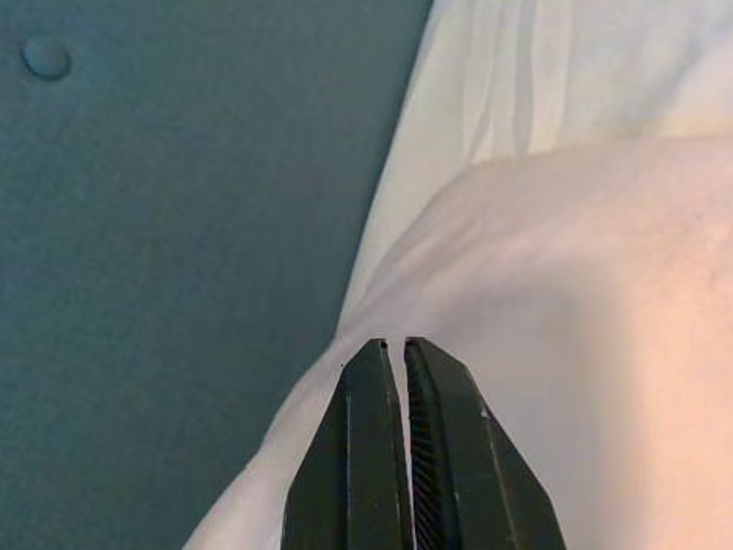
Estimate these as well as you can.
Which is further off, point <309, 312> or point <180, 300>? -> point <309, 312>
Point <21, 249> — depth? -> 27.2cm
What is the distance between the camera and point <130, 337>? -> 30.9cm
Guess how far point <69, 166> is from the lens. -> 29.1cm
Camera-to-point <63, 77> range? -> 29.2cm
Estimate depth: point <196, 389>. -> 33.8cm
